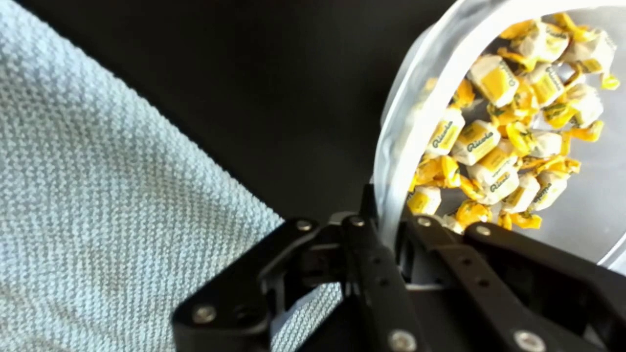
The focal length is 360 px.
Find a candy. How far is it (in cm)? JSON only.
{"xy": [477, 142], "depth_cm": 17.7}
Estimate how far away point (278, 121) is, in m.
0.180
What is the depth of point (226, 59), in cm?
16.1
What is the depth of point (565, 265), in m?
0.103
